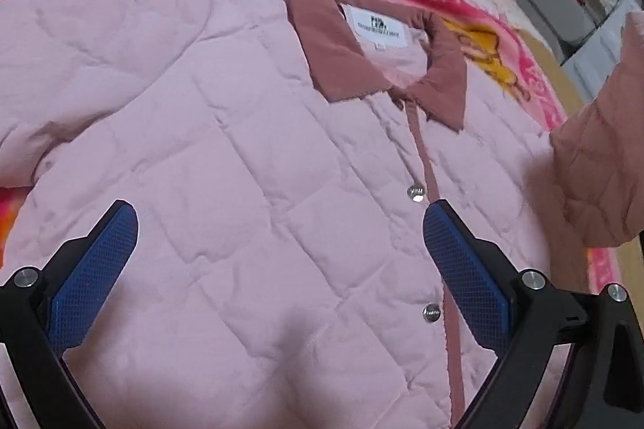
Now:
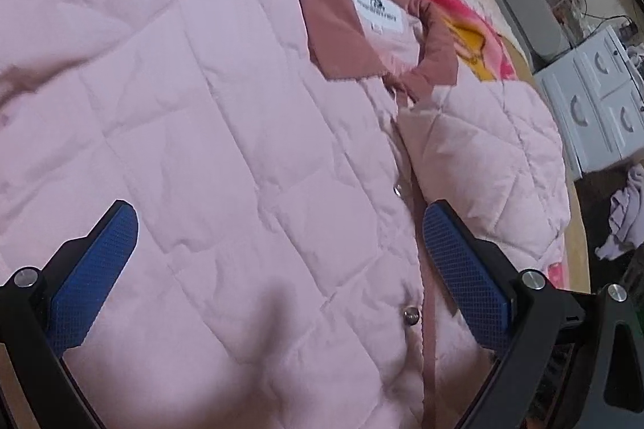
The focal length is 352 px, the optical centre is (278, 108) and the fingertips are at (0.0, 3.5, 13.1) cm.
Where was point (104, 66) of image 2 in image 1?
[126, 114]
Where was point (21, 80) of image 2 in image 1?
[59, 133]
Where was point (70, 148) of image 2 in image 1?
[103, 183]
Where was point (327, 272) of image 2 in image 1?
[340, 275]
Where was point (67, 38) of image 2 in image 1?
[92, 94]
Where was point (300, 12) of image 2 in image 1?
[299, 45]
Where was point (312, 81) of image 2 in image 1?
[315, 105]
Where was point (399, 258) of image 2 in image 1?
[413, 258]
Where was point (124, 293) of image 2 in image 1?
[149, 298]
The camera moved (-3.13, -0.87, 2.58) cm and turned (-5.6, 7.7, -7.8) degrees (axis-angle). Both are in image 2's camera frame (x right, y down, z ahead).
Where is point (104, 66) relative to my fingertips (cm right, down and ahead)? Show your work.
Match in image 1: (126, 114)
Lens distortion: too large to triangulate
Estimated depth ≈ 17.3 cm
Right of the camera ≈ -9.4 cm
Down from the camera ≈ -2.3 cm
From the fingertips = (right, down, depth) − fingertips = (-9.4, -2.3, 17.3) − (0.0, 3.5, 13.1) = (-9.4, -5.8, 4.2) cm
Is that point where the fingertips would close? no
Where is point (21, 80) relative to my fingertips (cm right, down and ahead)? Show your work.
Match in image 1: (59, 133)
Lens distortion: too large to triangulate
Estimated depth ≈ 14.1 cm
Right of the camera ≈ -12.8 cm
Down from the camera ≈ -1.4 cm
From the fingertips = (right, down, depth) − fingertips = (-12.8, -1.4, 14.1) − (0.0, 3.5, 13.1) = (-12.8, -4.9, 1.0) cm
Is that point where the fingertips would close? no
